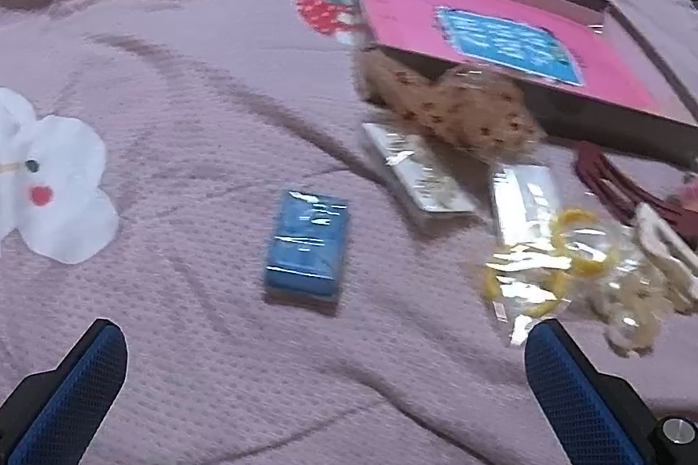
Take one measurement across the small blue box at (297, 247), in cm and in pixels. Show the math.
True size ≈ 3.2 cm
Edge pixels: (269, 242), (345, 256)
Size in pixels = sqrt((345 - 269)^2 + (256 - 242)^2) = 77 px
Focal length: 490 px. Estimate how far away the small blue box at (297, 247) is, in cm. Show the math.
Depth = focal length * true size / size in pixels = 490 * 3.2 / 77 = 20.4 cm
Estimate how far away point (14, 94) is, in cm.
24.4
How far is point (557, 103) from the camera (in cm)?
28.5
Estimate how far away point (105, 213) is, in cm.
21.7
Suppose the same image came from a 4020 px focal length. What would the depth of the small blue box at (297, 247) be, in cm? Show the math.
Depth = focal length * true size / size in pixels = 4020 * 3.2 / 77 = 167.1 cm
